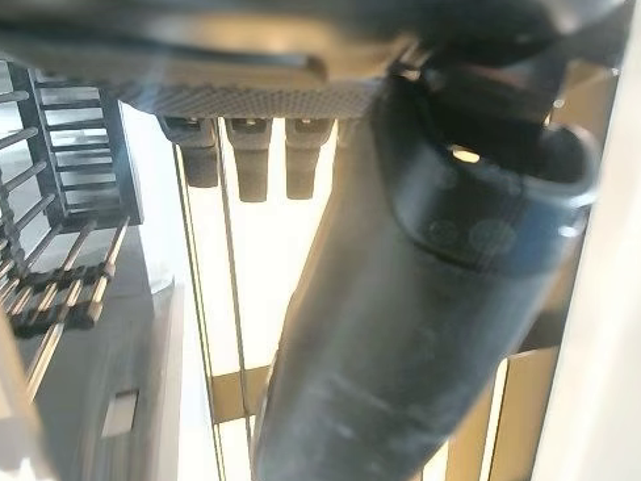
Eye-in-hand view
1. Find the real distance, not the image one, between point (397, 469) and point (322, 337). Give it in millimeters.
~30 millimeters
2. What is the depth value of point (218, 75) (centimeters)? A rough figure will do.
~6 centimeters
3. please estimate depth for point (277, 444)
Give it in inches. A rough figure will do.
~3 inches
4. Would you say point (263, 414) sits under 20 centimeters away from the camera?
yes
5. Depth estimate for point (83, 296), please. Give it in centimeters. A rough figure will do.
~29 centimeters
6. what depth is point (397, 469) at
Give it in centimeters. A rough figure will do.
~7 centimeters
